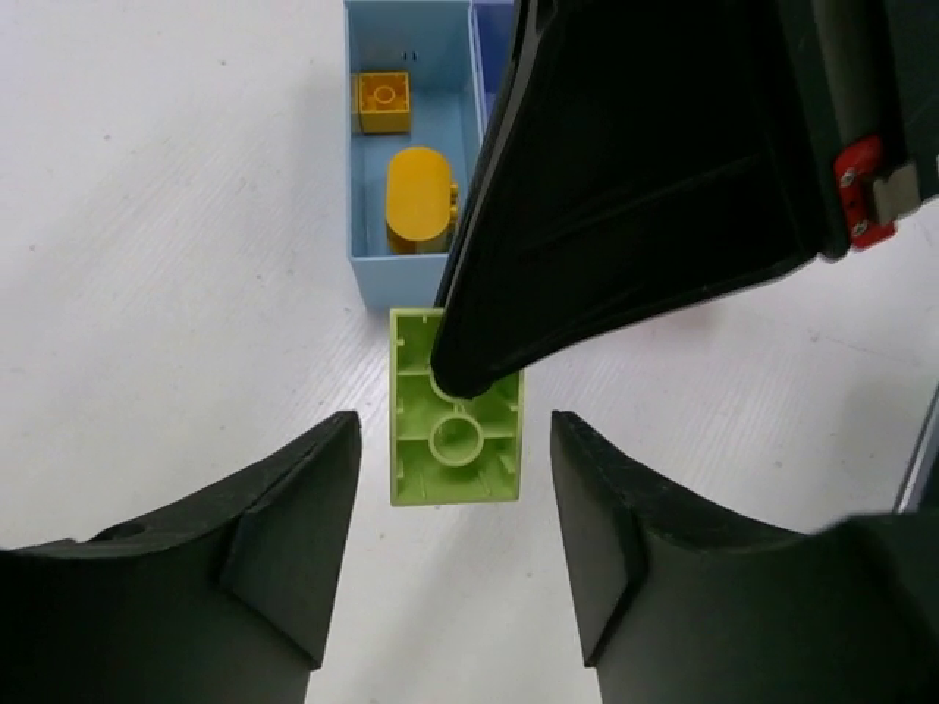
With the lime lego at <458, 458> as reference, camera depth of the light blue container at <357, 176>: farther.
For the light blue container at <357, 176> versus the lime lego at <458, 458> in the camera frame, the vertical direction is up.
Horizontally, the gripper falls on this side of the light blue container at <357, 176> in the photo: right
